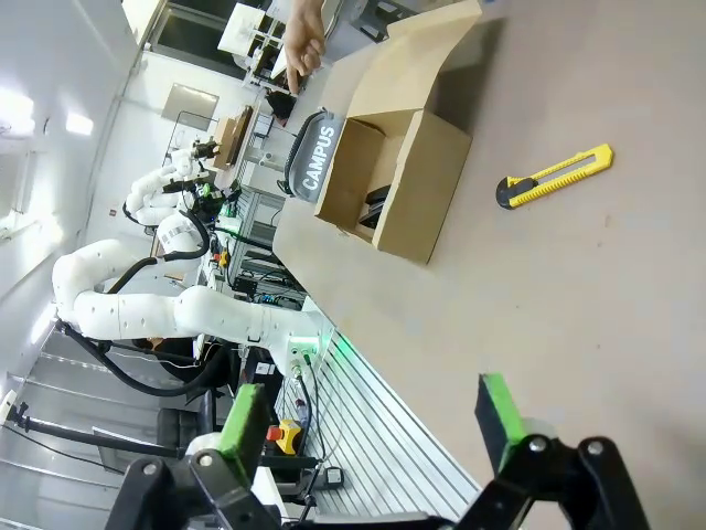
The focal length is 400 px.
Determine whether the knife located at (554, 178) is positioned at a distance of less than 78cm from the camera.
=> Yes
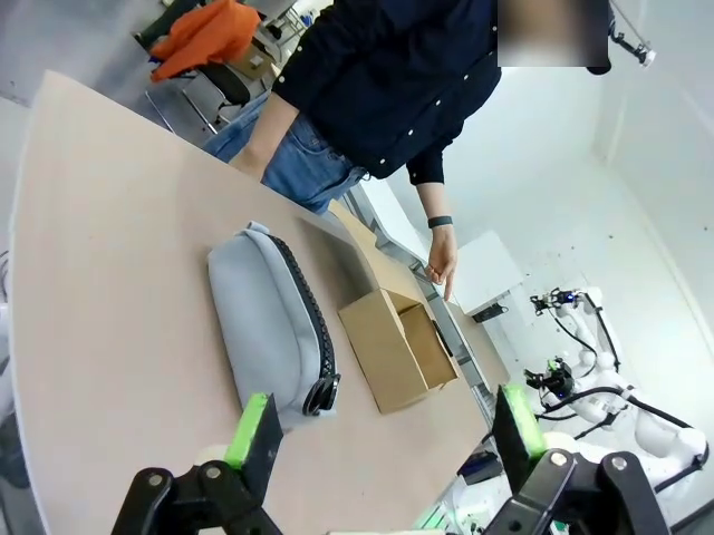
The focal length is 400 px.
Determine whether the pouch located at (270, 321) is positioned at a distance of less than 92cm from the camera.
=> Yes
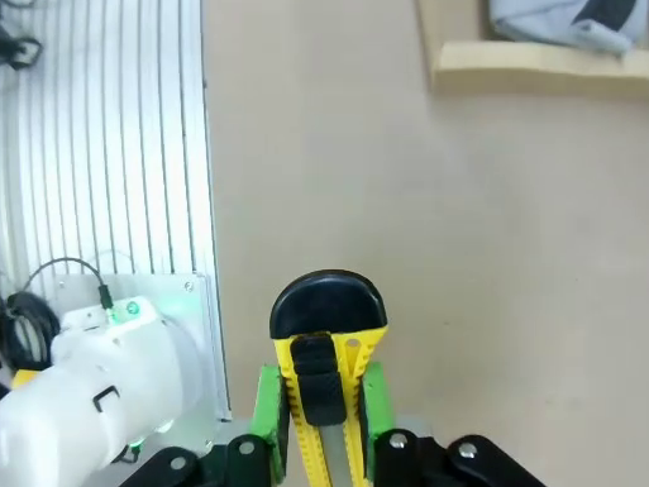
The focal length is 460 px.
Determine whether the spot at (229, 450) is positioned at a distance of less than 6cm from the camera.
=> No
